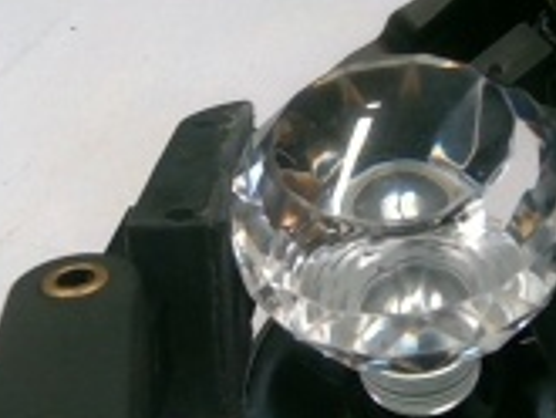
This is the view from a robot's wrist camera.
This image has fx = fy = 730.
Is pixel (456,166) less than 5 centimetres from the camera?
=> no
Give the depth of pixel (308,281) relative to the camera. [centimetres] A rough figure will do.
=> 8 centimetres
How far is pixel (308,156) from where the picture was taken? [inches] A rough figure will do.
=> 4 inches
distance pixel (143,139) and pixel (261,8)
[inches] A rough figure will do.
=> 5 inches
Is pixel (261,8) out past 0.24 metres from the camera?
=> yes
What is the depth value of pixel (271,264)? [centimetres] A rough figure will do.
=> 9 centimetres
